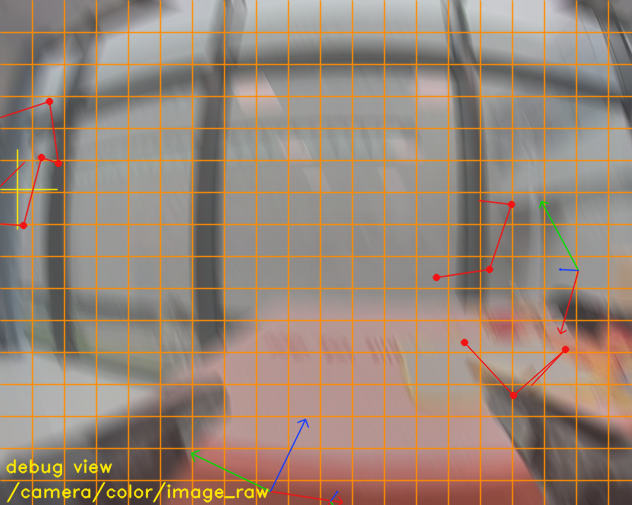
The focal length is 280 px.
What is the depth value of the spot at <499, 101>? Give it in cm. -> 133cm
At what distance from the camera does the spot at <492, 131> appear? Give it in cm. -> 134cm
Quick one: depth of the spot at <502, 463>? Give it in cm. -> 16cm
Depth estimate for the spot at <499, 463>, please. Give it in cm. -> 16cm
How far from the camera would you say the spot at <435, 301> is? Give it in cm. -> 147cm
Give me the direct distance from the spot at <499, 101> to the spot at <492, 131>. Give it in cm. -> 22cm
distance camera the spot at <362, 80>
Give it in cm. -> 148cm
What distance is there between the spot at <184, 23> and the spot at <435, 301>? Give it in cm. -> 255cm
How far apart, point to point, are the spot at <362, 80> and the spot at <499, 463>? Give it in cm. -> 178cm
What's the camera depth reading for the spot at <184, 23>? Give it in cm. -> 159cm
